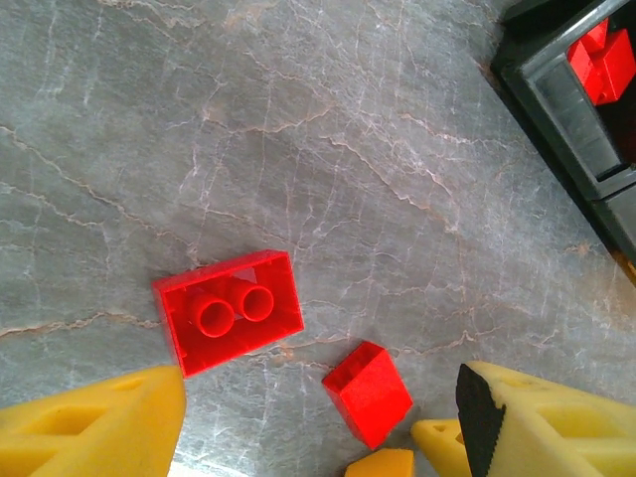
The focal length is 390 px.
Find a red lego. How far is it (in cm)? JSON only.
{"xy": [365, 387], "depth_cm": 18.1}
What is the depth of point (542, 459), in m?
0.058
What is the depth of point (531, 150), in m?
0.269
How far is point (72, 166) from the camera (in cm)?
13.1
